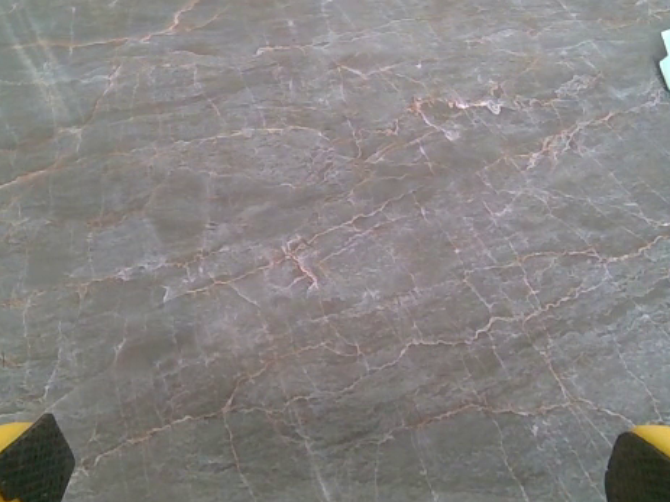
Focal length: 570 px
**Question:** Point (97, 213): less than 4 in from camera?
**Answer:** nope

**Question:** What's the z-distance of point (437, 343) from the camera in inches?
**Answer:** 6.9

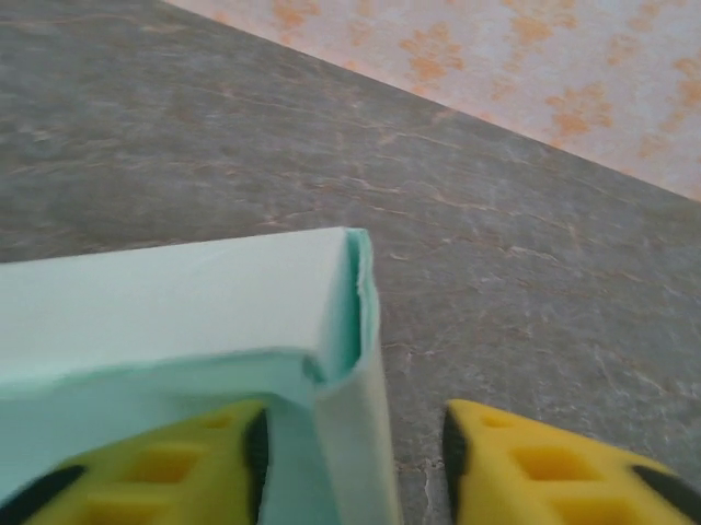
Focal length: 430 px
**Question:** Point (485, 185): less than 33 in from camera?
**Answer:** yep

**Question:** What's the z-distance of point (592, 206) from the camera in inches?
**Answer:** 14.2

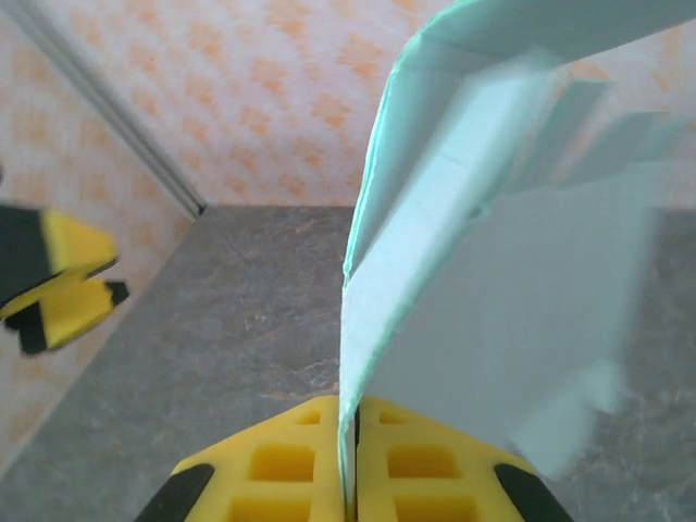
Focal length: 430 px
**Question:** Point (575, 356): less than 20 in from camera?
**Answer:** yep

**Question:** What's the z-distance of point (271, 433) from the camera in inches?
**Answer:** 2.9

